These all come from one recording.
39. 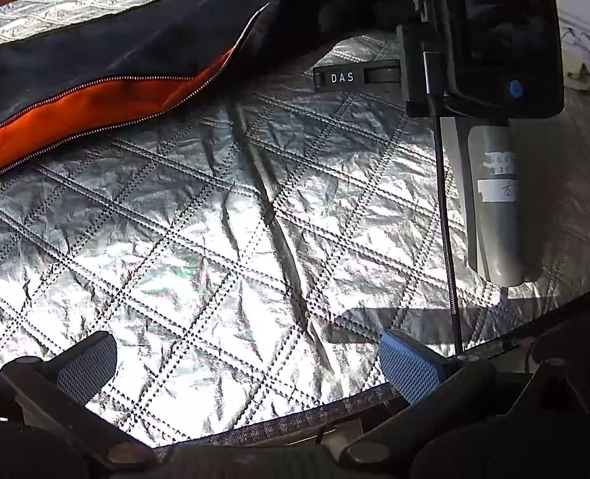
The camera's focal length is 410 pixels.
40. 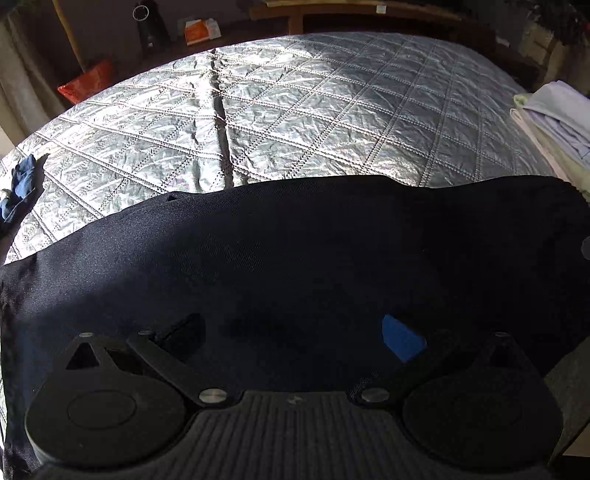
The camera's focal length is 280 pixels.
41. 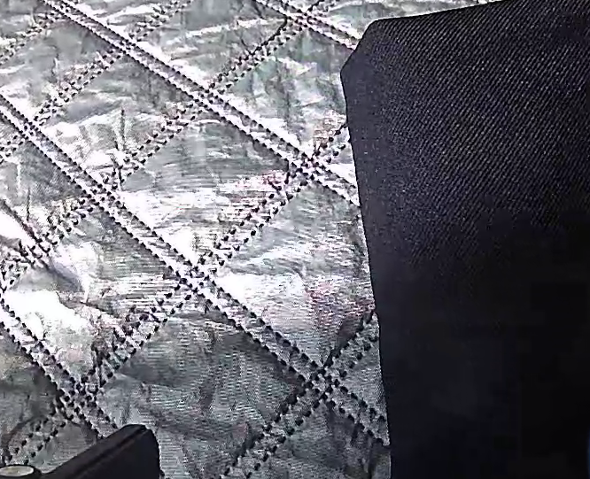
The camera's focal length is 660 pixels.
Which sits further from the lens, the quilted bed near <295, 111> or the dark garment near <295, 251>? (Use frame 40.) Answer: The quilted bed is farther.
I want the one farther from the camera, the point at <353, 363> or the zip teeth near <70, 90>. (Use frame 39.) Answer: I'd go with the zip teeth near <70, 90>.
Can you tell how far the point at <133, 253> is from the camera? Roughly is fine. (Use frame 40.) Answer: 18 cm or so.
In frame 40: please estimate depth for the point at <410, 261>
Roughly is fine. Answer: Looks like 15 cm.
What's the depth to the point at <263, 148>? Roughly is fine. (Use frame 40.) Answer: Roughly 24 cm from the viewpoint.
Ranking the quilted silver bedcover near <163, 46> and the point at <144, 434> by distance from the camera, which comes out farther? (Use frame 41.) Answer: The quilted silver bedcover near <163, 46>, I'd say.
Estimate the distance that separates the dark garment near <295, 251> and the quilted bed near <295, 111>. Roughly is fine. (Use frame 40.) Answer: Somewhere around 18 cm.
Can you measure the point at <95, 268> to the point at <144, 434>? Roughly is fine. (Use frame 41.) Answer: Around 8 cm.
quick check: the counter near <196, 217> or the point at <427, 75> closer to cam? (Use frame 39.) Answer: the point at <427, 75>
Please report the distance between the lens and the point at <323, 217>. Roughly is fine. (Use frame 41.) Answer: I'd say 20 cm.
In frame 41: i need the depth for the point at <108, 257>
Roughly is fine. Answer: 20 cm from the camera.
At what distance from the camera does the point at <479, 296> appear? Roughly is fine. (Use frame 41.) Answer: Its depth is about 15 cm.
